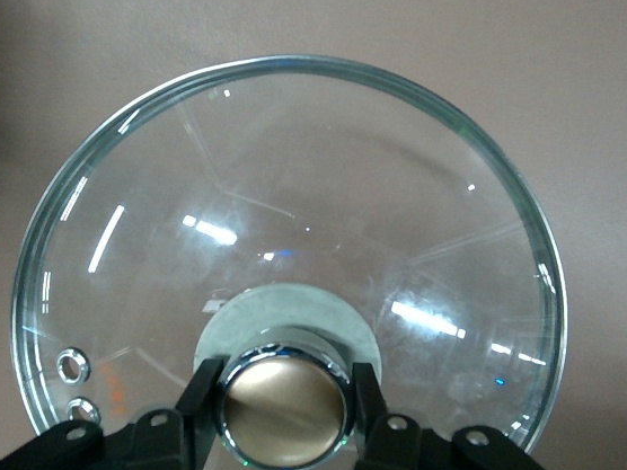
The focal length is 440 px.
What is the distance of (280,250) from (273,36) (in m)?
0.156

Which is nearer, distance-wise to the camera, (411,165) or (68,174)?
(68,174)

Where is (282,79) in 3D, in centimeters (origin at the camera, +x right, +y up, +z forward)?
(-2.0, 10.2, 28.6)

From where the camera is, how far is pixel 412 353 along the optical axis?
0.848ft

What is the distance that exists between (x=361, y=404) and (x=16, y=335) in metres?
0.156

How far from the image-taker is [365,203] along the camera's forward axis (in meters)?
0.308

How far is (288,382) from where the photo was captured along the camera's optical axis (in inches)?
5.42

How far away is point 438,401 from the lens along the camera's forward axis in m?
0.241

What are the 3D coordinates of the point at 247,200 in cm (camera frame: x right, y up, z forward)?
(-4.0, 2.1, 26.8)

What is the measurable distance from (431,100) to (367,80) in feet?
0.092

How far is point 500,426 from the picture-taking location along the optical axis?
8.47 inches

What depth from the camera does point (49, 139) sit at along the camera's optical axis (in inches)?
12.74

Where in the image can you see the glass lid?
(289,219)

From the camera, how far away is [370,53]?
0.314 m

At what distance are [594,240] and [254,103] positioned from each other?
0.287 m

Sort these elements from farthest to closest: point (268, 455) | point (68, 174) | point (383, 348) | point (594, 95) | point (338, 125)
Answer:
point (594, 95), point (338, 125), point (383, 348), point (68, 174), point (268, 455)

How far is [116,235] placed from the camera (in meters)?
0.208

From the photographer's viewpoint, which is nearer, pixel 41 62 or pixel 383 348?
pixel 383 348
